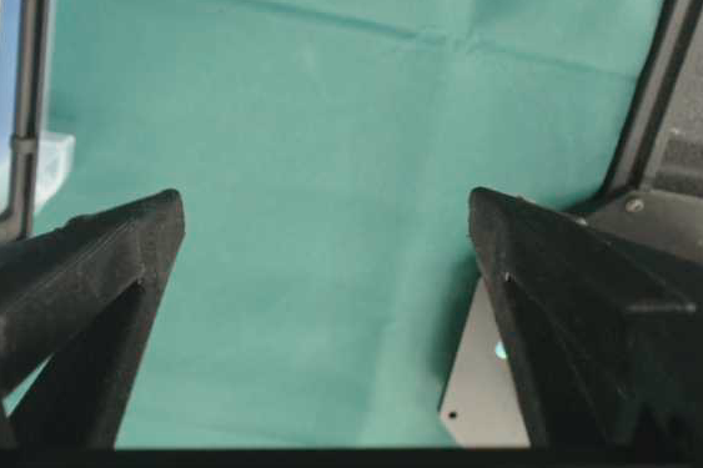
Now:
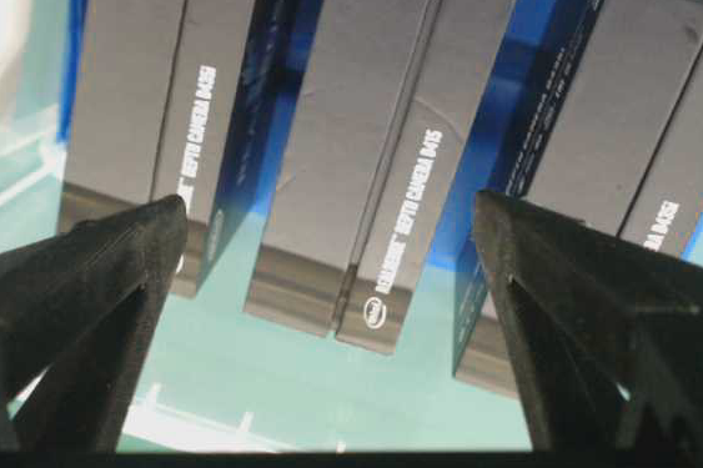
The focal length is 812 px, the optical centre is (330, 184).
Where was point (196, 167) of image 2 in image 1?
out of view
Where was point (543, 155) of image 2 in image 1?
out of view
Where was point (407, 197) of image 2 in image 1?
out of view
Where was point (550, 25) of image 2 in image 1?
out of view
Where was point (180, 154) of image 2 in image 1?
out of view
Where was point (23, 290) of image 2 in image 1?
on the gripper
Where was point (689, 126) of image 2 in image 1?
out of view
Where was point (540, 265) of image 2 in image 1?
on the gripper
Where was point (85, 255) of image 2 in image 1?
on the gripper
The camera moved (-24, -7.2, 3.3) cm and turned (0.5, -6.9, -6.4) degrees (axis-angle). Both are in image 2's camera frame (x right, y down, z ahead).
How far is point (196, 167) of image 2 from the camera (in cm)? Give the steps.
In image 1: out of view, so can't triangulate
Estimated depth ≈ 26.9 cm
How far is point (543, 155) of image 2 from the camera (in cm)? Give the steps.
In image 1: out of view, so can't triangulate
Estimated depth ≈ 24.9 cm
